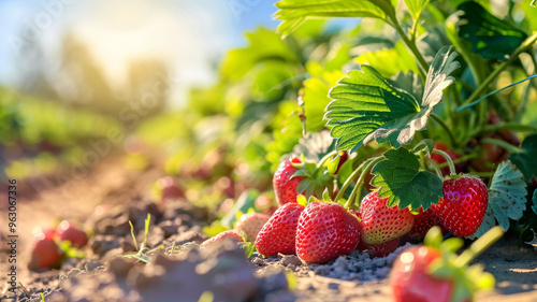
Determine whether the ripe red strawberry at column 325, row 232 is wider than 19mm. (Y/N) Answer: Y
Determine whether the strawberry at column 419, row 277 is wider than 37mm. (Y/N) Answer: N
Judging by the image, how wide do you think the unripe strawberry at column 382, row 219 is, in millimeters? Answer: 29
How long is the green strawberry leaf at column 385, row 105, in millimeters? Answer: 82
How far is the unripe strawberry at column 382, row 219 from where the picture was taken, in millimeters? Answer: 384
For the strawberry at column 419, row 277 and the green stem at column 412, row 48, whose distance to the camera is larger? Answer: green stem
